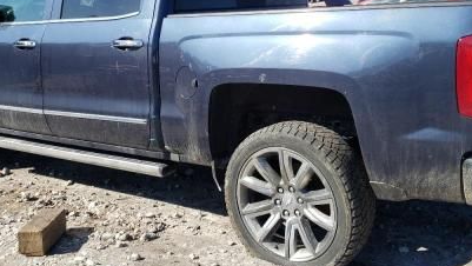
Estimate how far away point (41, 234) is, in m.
3.59
